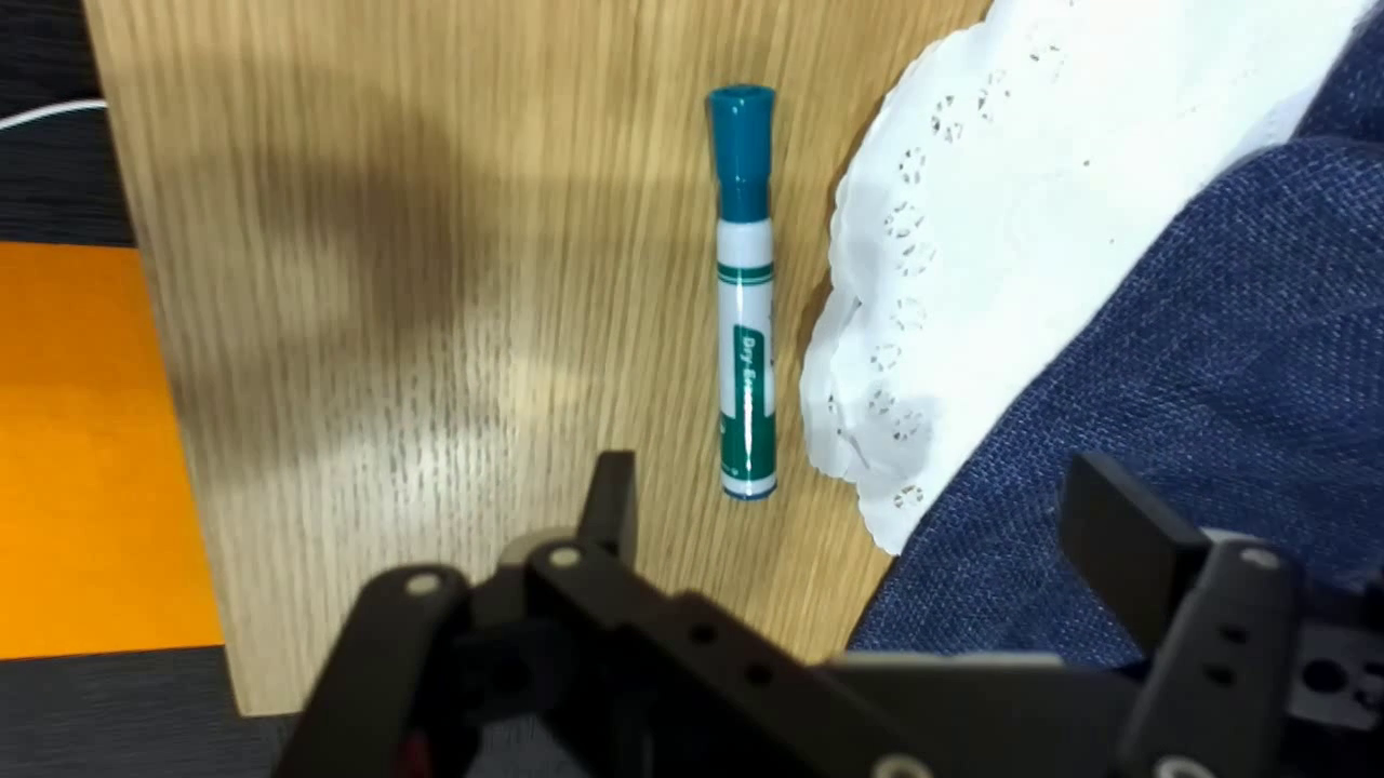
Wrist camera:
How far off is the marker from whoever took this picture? 23 centimetres
